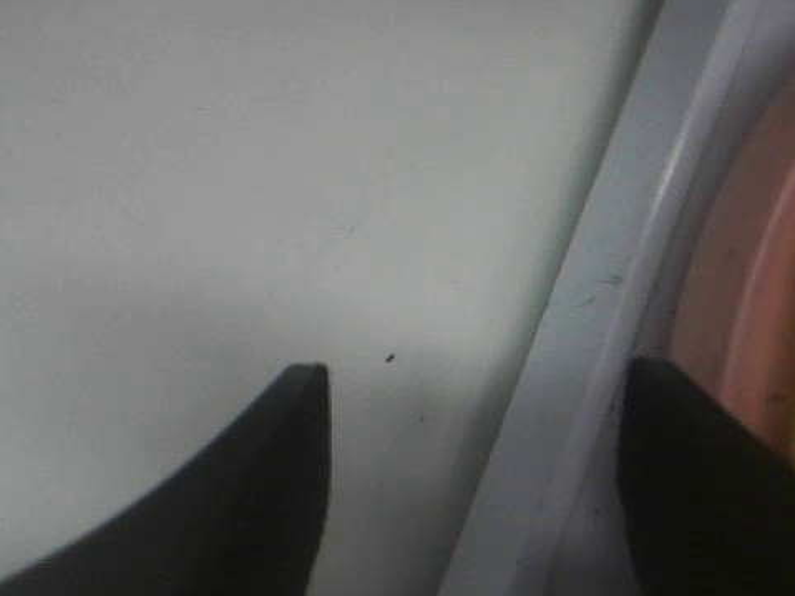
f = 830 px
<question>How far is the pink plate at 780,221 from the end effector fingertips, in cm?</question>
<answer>7.3</answer>
